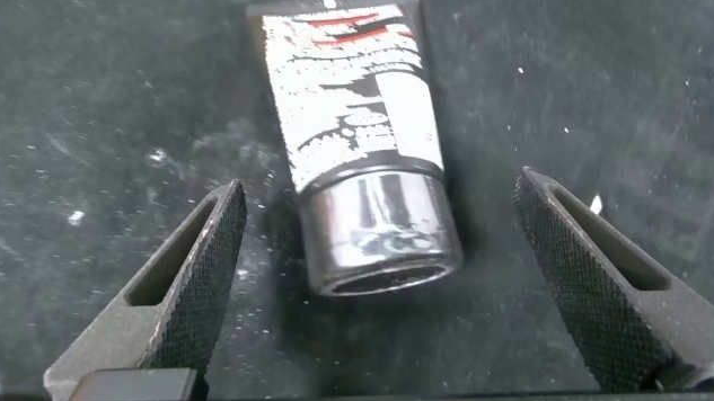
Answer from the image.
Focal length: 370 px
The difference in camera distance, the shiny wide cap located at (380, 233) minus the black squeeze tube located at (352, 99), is -0.8 inches.
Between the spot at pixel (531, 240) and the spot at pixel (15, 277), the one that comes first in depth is the spot at pixel (531, 240).
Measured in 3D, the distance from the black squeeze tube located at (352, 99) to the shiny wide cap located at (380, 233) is 1.9 inches.
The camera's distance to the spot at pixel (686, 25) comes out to 6.9 inches.
